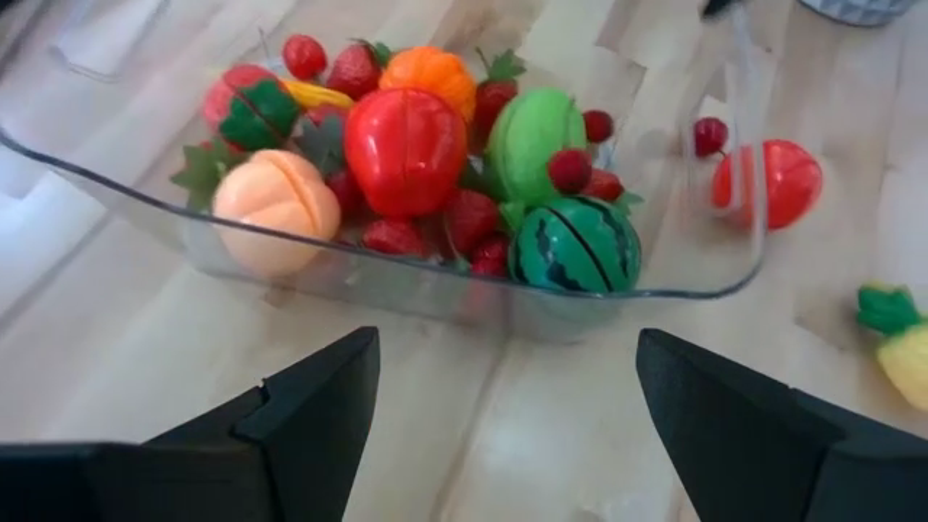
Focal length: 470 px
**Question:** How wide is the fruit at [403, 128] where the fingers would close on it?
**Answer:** Approx. 5.5 cm.

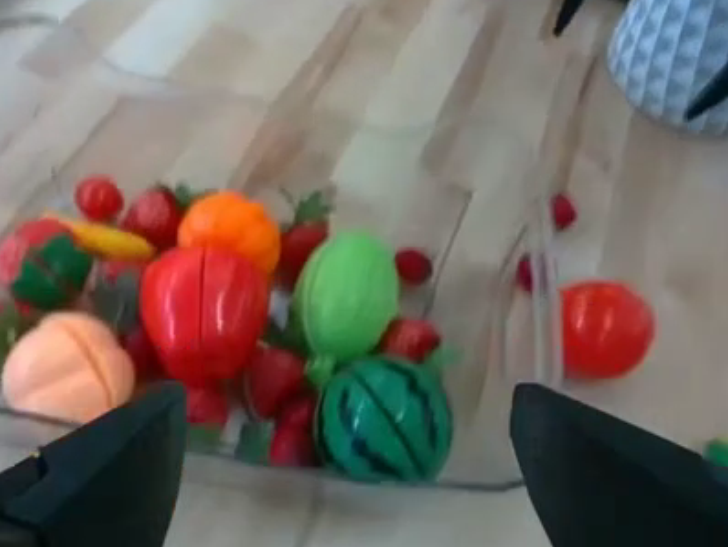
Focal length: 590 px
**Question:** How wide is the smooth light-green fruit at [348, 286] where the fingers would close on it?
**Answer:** Approx. 4.9 cm.

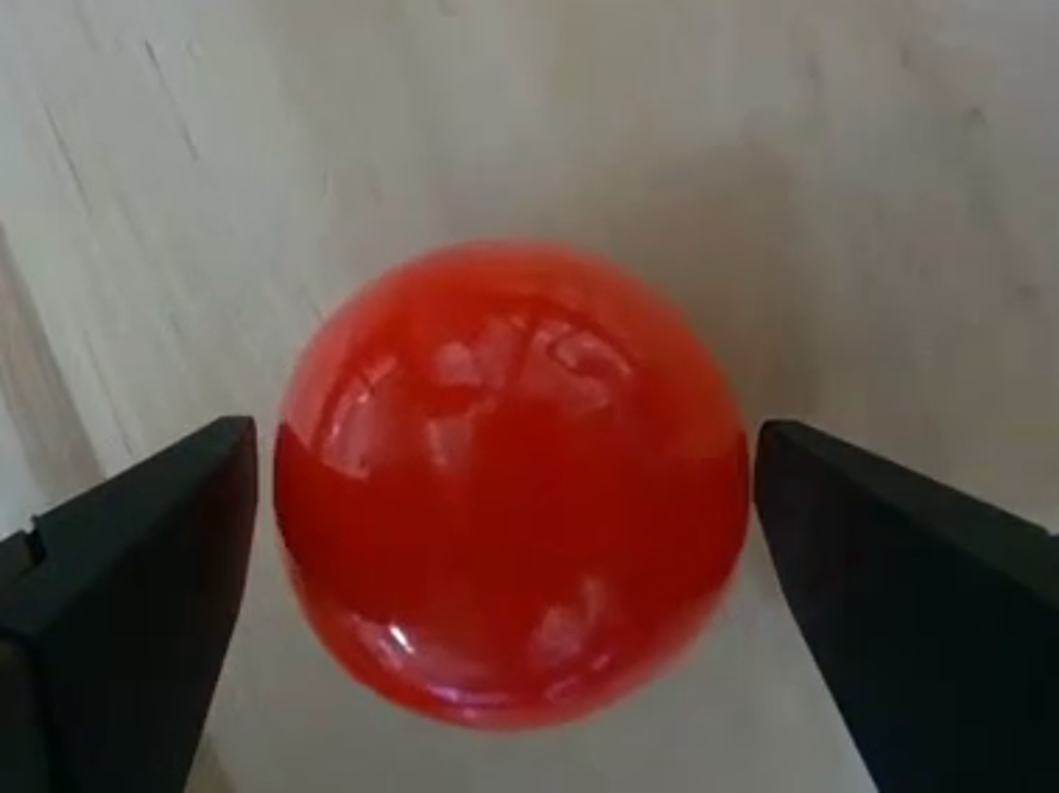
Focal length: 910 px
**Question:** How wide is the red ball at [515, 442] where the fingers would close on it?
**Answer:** Approx. 5.4 cm.

